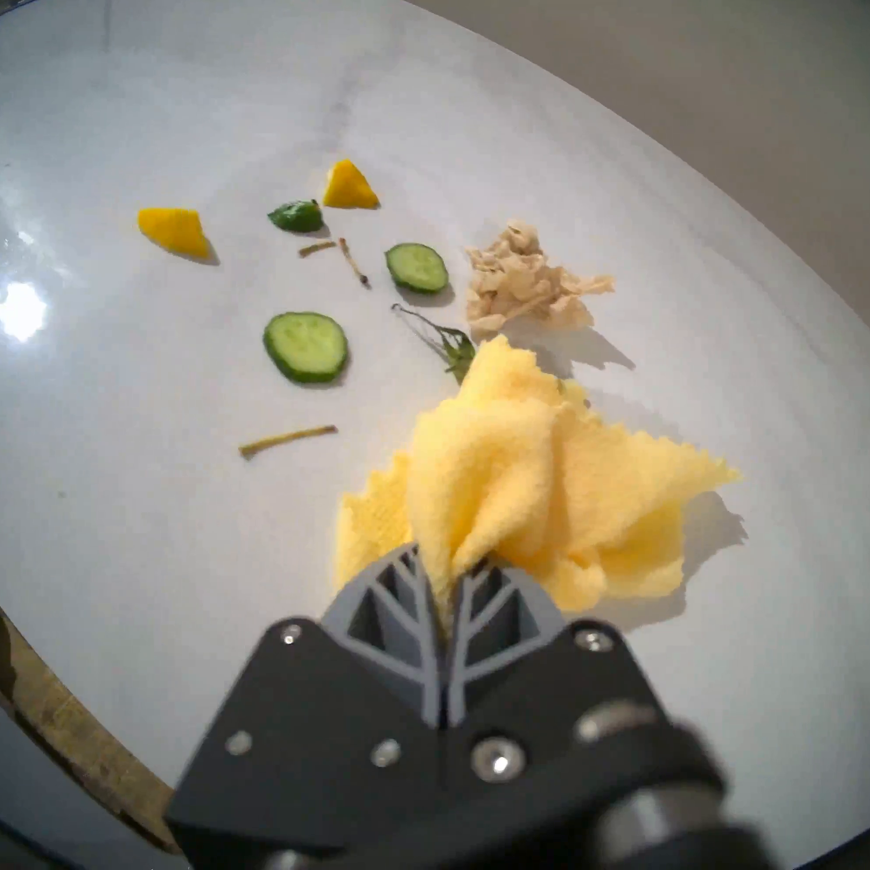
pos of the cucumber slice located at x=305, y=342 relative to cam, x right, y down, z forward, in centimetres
-5.0, -3.0, 14.5
